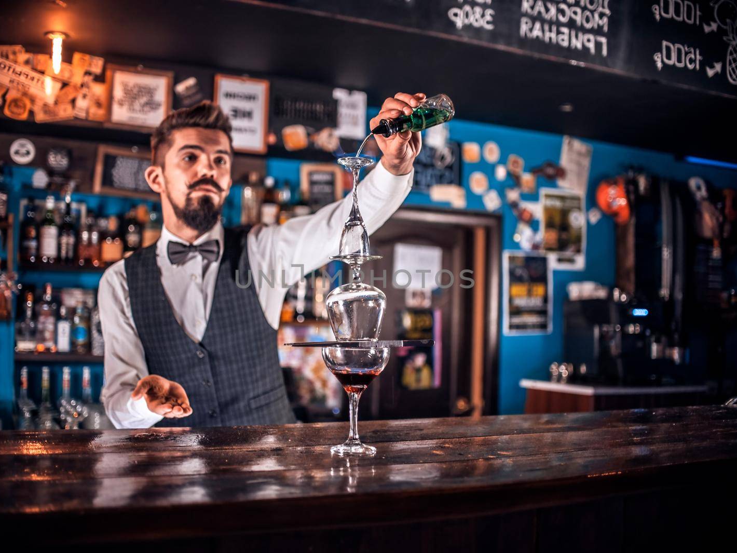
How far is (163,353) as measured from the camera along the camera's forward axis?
228cm

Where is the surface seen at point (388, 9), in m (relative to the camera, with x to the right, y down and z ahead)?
(0.08, -1.01, 2.53)

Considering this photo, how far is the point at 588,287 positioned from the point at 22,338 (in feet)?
12.6

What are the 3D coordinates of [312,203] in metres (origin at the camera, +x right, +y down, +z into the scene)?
(-0.35, -0.44, 4.09)

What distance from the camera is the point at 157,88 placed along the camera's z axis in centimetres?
355

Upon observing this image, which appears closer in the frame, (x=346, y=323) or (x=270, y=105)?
(x=346, y=323)

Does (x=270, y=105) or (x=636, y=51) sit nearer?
(x=636, y=51)

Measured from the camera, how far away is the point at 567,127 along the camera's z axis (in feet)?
16.2

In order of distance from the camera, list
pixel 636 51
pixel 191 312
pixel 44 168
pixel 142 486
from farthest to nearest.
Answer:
pixel 44 168
pixel 636 51
pixel 191 312
pixel 142 486

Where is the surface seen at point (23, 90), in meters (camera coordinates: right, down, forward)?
(-1.71, -0.92, 3.28)

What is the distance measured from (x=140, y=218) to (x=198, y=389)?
174 centimetres

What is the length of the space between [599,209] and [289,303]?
2859 mm

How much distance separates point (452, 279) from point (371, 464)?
393cm

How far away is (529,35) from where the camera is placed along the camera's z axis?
2770 mm

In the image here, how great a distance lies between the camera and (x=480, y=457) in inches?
50.5

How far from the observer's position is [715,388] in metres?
5.08

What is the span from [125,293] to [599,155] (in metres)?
4.24

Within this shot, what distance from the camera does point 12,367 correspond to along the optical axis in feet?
11.4

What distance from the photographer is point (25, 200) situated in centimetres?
351

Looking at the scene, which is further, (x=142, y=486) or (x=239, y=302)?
(x=239, y=302)

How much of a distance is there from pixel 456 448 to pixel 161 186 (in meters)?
1.60

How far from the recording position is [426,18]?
8.47 ft

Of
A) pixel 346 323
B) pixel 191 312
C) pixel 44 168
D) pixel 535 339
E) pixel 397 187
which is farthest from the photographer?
pixel 535 339
